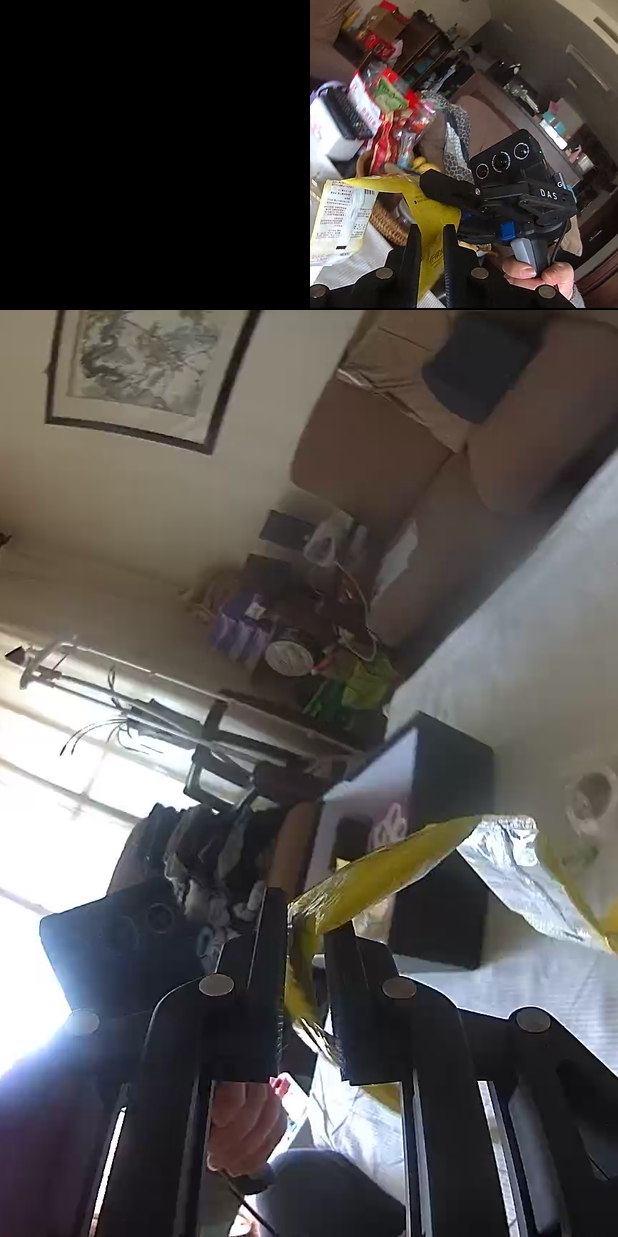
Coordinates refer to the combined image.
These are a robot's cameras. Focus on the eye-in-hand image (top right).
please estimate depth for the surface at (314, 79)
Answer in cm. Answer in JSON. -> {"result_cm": 100}
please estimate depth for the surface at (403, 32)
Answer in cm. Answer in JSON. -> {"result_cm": 222}
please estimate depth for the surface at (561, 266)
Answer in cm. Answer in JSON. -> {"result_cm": 19}
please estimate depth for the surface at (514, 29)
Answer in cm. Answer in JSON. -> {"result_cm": 332}
